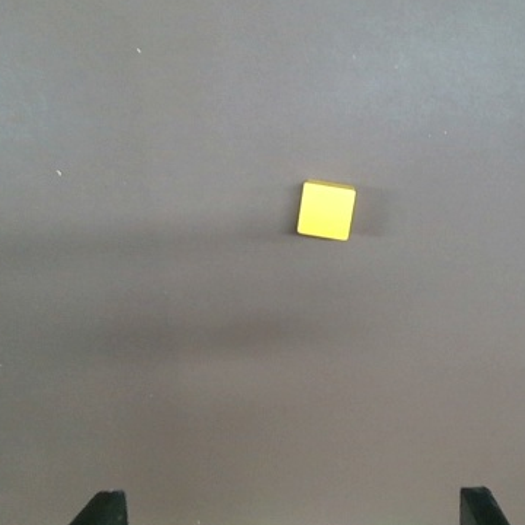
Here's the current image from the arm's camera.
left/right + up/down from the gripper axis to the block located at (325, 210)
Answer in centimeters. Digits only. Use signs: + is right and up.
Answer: (0.9, 9.4)
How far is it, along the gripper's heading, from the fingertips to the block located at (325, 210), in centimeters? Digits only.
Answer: 39.7
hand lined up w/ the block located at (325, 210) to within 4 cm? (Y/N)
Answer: N
